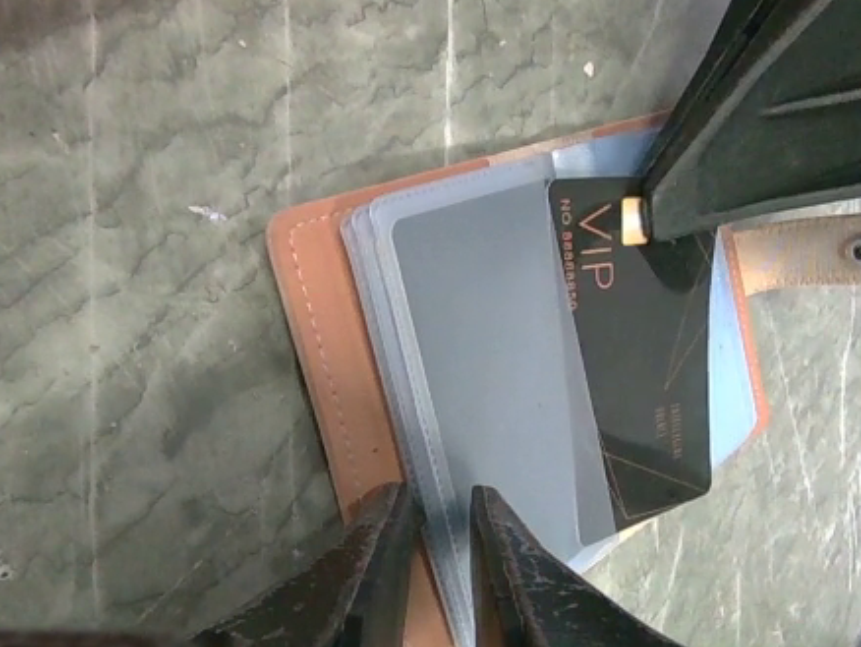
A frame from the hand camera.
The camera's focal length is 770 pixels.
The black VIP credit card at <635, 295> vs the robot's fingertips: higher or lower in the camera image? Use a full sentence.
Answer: In the camera image, the black VIP credit card at <635, 295> appears higher than the robot's fingertips.
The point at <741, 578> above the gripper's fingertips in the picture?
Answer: No.
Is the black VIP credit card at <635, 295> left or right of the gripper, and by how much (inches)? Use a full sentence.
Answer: Measured sideways from the fingers, the position of the black VIP credit card at <635, 295> is 1.8 in right.
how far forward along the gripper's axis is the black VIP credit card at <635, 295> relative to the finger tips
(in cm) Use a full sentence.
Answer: The remaining forward travel before the fingers are even with the black VIP credit card at <635, 295> is 6.1 cm.
